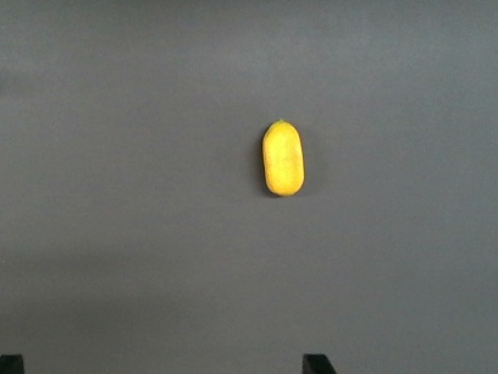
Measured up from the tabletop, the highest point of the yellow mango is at 4.6 cm.
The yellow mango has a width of 4.2 cm.
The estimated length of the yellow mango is 8.5 cm.
